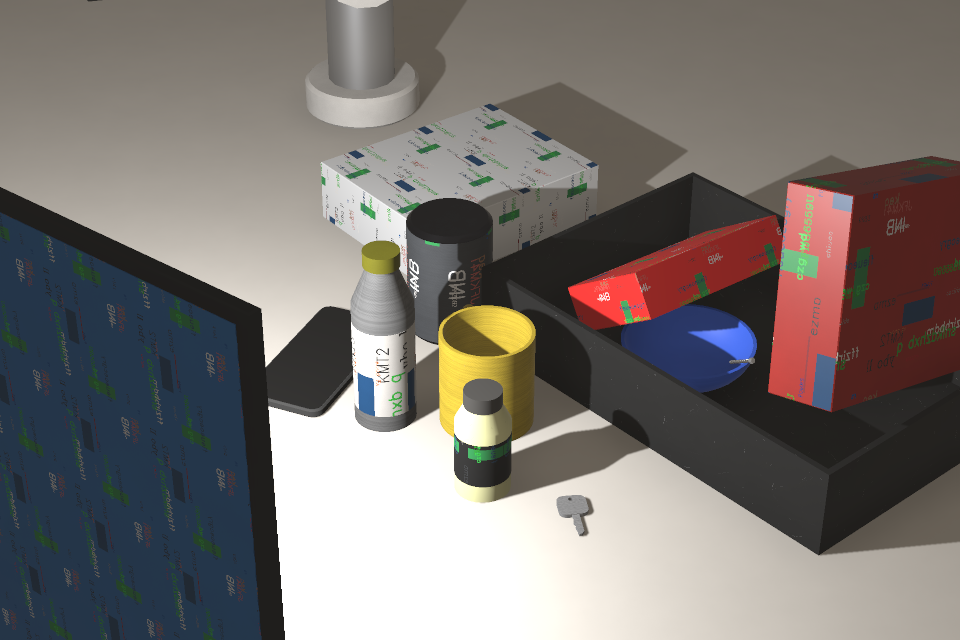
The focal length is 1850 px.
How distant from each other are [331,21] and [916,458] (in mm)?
818

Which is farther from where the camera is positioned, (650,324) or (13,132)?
(13,132)

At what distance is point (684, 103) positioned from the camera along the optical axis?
6.578ft

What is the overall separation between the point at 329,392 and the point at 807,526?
41.2 centimetres

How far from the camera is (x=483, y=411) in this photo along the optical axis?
138.7 centimetres

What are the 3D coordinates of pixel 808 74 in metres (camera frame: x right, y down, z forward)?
(0.366, -0.274, 2.067)

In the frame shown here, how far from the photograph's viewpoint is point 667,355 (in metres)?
1.58

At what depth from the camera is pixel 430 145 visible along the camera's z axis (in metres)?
1.79

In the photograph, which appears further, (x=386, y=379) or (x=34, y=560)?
(x=386, y=379)

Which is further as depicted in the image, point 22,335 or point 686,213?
point 686,213

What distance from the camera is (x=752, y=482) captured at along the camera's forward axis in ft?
4.60

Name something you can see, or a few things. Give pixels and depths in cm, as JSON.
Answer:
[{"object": "mug", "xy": [488, 340], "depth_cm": 152.1}, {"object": "box", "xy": [467, 167], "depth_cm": 175.3}]

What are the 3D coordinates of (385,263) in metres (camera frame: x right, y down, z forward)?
(-0.073, -0.044, 1.428)

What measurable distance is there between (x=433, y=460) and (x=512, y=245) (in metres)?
0.33

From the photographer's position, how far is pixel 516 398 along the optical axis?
1.47 metres

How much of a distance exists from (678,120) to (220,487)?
3.797 feet

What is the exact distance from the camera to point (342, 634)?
1301mm

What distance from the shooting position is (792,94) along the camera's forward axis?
6.642ft
